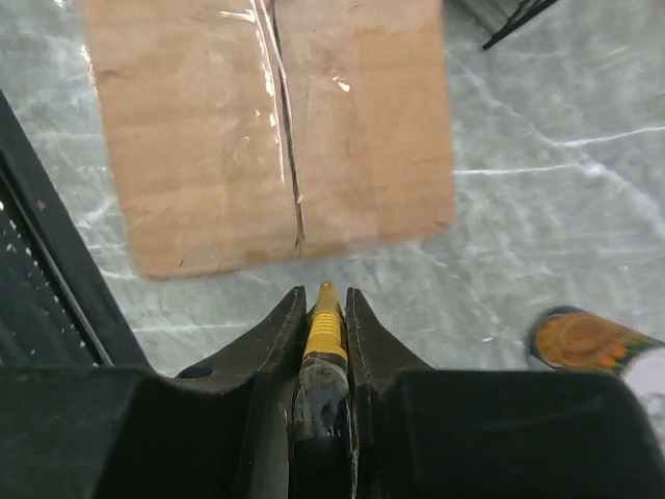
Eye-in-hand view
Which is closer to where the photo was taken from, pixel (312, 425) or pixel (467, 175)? pixel (312, 425)
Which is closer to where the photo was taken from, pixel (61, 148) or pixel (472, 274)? pixel (61, 148)
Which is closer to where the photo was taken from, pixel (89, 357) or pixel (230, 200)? pixel (230, 200)
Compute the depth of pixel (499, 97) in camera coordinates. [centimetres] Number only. 35.2
